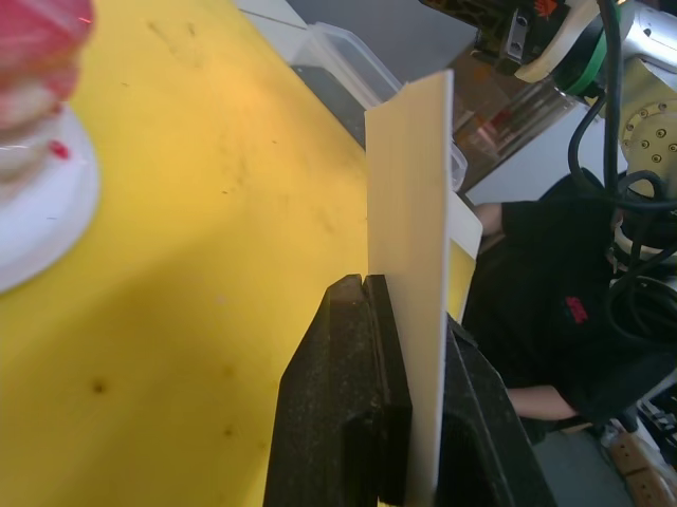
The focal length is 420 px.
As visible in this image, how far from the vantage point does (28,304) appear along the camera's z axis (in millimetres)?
115

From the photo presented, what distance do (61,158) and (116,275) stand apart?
42 mm

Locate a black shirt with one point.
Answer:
(551, 306)

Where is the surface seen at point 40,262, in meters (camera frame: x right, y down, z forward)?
(-0.082, 0.002, 0.113)

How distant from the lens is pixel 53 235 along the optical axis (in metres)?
0.12

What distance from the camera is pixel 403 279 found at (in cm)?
6.6

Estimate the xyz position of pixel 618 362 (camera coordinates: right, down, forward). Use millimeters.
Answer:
(539, 206, 800)

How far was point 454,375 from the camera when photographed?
6.3 cm

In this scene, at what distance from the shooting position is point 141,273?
0.14 metres

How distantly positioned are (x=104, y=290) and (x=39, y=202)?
0.03 m

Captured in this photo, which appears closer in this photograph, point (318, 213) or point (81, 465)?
point (81, 465)

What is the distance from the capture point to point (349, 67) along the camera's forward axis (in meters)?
0.38

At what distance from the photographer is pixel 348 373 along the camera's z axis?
0.06m

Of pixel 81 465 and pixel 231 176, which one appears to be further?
pixel 231 176

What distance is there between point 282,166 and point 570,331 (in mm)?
787

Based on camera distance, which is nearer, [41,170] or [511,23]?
[41,170]

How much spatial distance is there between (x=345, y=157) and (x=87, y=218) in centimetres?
23.9

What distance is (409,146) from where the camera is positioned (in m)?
0.07
